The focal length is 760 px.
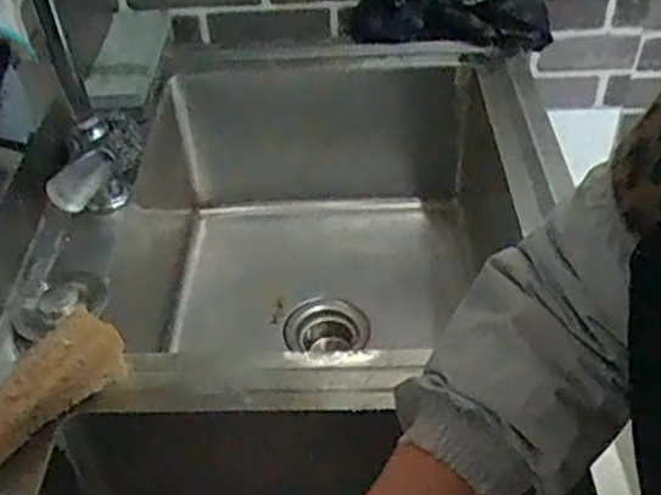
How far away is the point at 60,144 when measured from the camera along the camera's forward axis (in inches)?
29.27

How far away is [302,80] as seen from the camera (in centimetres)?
109.3

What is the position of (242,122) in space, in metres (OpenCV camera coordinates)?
(-0.124, -0.178, 1.076)

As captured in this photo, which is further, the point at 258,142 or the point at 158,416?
the point at 258,142

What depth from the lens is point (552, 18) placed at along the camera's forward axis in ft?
3.487

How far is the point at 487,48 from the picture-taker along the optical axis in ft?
3.303

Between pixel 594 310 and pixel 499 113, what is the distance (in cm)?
51.6

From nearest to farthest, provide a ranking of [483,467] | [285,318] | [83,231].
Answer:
[483,467] < [83,231] < [285,318]

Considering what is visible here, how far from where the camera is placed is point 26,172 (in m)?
0.742

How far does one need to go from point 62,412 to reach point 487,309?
36.0cm

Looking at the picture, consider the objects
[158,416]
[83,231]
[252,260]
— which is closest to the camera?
[158,416]

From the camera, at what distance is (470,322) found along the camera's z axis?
427 mm

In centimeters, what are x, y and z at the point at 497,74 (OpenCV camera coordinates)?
(21.7, -22.6, 100.0)

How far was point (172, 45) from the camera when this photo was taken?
39.85 inches

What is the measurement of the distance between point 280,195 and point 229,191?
85mm

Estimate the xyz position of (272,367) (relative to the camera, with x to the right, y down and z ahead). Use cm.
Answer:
(-4.9, 10.1, 64.2)

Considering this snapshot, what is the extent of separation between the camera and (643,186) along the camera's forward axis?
1.114 feet

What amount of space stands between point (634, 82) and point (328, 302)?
57.2 cm

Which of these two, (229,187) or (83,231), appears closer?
(83,231)

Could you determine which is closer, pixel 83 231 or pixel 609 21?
pixel 83 231

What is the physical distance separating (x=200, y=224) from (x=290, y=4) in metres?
0.355

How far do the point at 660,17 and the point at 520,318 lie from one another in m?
0.829

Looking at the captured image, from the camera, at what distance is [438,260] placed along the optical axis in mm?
1108
